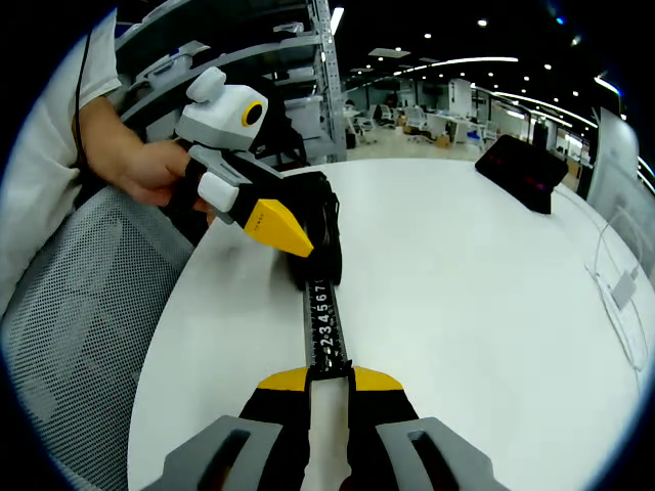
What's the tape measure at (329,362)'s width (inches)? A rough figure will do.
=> 1 in
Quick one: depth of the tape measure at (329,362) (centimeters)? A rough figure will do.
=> 12 cm
